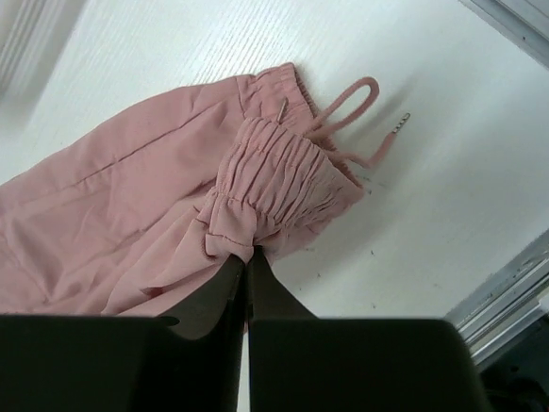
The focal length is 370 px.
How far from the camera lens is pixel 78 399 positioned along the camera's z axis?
2.9 cm

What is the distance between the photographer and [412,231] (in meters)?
0.305

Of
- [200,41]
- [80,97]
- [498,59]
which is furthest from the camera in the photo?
[80,97]

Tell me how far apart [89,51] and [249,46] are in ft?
0.477

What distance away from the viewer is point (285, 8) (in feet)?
0.920

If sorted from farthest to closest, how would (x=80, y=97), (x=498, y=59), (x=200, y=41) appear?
1. (x=80, y=97)
2. (x=200, y=41)
3. (x=498, y=59)

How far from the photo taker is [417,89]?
27.7 centimetres

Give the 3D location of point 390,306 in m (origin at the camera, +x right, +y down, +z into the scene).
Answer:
(0.102, 0.089, 0.326)

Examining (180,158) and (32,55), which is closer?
(180,158)

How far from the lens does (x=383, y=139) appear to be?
0.291 m

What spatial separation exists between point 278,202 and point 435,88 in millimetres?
187

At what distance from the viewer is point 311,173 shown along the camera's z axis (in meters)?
0.159

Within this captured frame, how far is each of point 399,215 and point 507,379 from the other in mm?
173

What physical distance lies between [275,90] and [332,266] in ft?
0.512

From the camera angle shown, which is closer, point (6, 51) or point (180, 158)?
point (180, 158)

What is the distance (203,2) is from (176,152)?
120 mm

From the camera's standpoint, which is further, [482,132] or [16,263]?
[16,263]

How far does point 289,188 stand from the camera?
0.156 meters

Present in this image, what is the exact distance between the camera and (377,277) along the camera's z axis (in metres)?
0.321

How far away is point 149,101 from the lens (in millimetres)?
304

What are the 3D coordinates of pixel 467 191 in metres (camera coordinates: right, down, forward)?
(0.149, -0.011, 0.289)

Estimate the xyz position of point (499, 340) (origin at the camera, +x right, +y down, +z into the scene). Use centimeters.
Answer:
(19.3, 11.6, 31.7)

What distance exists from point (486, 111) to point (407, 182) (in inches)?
2.90
